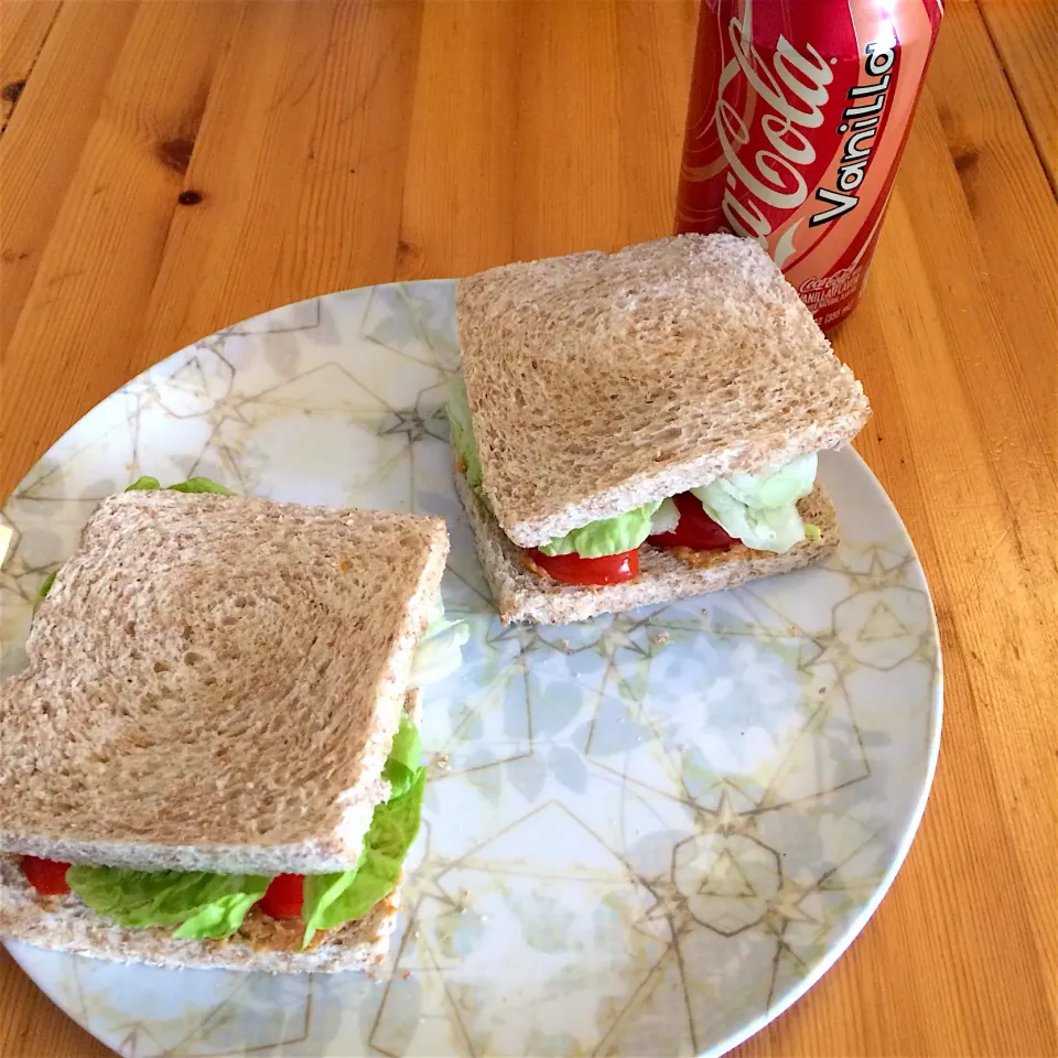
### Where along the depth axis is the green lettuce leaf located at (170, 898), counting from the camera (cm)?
34.2 cm

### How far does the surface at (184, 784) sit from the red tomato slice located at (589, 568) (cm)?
11.7 cm

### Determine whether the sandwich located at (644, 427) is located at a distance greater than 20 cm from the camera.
yes

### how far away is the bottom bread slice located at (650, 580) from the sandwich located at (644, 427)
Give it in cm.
4.2 cm

